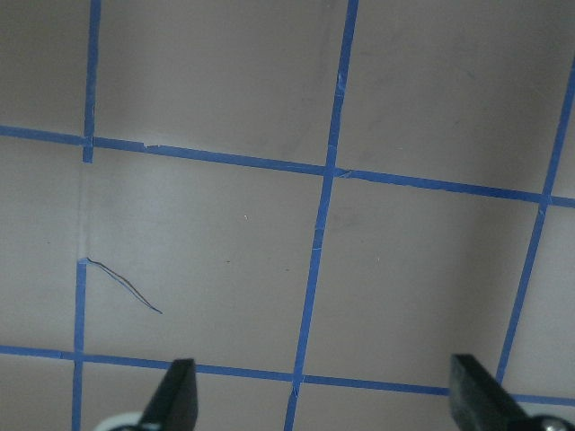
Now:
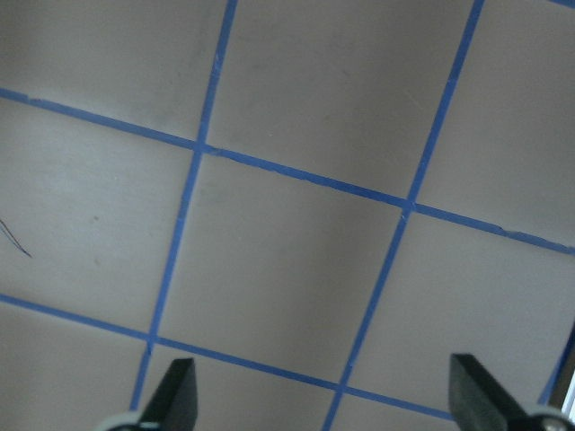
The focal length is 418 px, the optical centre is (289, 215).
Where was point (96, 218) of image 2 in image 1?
[227, 262]
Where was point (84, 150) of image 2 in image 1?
[210, 192]
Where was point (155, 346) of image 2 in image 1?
[301, 385]
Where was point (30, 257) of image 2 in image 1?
[160, 313]
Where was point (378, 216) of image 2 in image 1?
[516, 215]
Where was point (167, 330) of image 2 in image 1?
[313, 367]
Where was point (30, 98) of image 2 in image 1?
[146, 145]
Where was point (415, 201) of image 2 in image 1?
[551, 194]
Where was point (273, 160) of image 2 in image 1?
[406, 174]
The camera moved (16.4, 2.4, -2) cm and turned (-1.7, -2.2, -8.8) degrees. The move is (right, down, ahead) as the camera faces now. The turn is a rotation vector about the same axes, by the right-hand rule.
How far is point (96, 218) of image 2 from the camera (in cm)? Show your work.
Match in image 1: (227, 262)
Lens distortion: small
Corrected for the turn = (227, 262) rotated by (1.7, 2.2, 8.8) degrees = (238, 241)
Disparity in x = 238 - 96 = 142 px
Pixels from centre = 238 - 289 = -51 px
Depth = (focal length · move right - pixels from centre · move ahead) / disparity = (418 · 16.4 - (-51) · (-2)) / 142 = (6855.2 - 102) / 142 = 6753.2 / 142 = 47.6 cm
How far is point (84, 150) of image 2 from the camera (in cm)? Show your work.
Match in image 1: (210, 192)
Lens distortion: small
Corrected for the turn = (210, 192) rotated by (1.7, 2.2, 8.8) degrees = (232, 169)
Disparity in x = 232 - 84 = 148 px
Pixels from centre = 232 - 289 = -57 px
Depth = (focal length · move right - pixels from centre · move ahead) / disparity = (418 · 16.4 - (-57) · (-2)) / 148 = (6855.2 - 114) / 148 = 6741.2 / 148 = 45.5 cm
